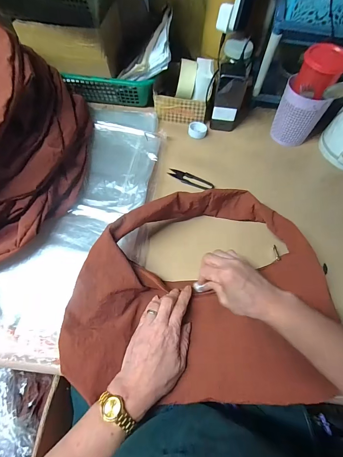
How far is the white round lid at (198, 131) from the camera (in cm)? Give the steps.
Endpoints: (187, 130), (207, 130)
Physical span ≈ 4.5 cm
Apparent span = 207 − 187 = 20 px
Focal length ≈ 250 px
Distance = focal length × physical span / apparent span = 250 × 4.5 / 20 = 56.2 cm
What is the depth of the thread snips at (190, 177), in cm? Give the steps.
Endpoints: (169, 168), (214, 188)
Physical span ≈ 10.2 cm
Apparent span = √((214 − 169)² + (188 − 168)²) = 49 px
Distance = focal length × physical span / apparent span = 250 × 10.2 / 49 = 52.0 cm
